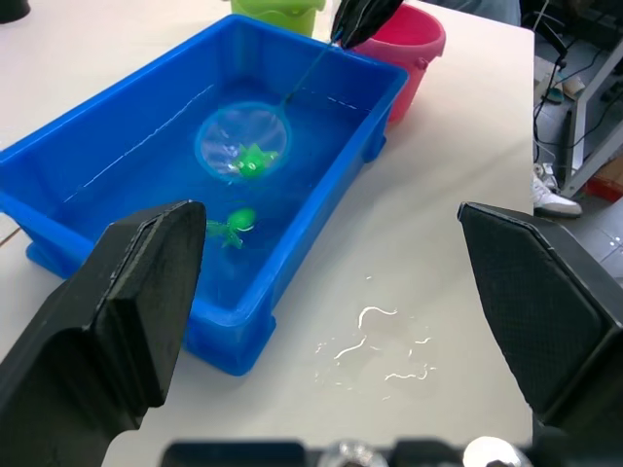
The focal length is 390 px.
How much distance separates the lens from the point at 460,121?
0.435 metres

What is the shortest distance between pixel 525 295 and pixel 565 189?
1.564 m

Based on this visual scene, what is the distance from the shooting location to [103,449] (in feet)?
0.206

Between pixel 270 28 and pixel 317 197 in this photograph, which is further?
pixel 270 28

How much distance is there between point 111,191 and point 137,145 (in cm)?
4.6

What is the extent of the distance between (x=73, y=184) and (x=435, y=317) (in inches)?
10.92

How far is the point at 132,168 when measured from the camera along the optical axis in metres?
0.310

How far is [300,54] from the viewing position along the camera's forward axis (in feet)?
1.209

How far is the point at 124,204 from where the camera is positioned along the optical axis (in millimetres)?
291

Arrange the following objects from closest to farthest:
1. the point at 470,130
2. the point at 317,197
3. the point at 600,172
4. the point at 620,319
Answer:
the point at 620,319, the point at 317,197, the point at 470,130, the point at 600,172

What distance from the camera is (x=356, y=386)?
237mm

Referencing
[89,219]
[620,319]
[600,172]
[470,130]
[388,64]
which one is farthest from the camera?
[600,172]

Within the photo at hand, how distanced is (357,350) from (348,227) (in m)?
0.103

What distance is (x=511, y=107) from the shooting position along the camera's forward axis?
0.466m

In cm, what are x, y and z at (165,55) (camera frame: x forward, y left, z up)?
(31.4, 12.1, 14.5)

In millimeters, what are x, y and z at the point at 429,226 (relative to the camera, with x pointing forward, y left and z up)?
(326, -101, 4)

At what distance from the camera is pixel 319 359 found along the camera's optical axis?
245mm

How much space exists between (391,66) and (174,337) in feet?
1.077

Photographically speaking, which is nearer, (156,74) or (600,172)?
(156,74)

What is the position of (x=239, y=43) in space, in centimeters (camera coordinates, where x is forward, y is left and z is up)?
(38.2, 7.2, 19.0)

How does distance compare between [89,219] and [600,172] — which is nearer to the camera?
[89,219]

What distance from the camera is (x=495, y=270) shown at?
0.083 metres

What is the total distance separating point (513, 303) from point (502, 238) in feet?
0.044
